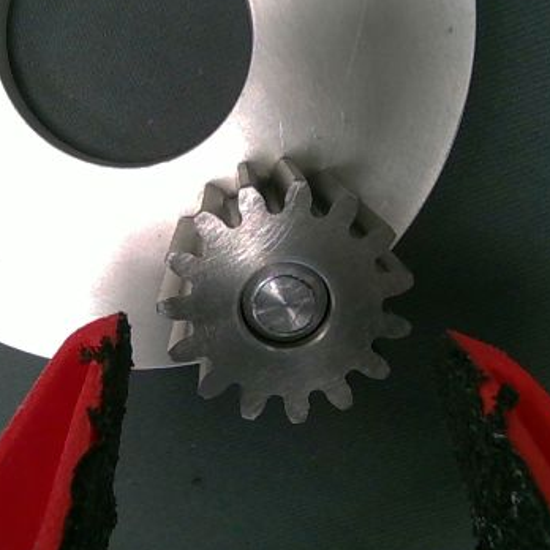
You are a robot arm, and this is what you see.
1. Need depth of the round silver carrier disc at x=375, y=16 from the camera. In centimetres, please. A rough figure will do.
12 centimetres.
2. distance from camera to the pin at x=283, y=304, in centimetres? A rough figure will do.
10 centimetres.
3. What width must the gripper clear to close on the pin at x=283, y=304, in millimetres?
14 millimetres.
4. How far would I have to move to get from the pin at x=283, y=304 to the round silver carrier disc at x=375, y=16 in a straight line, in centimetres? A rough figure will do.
6 centimetres.
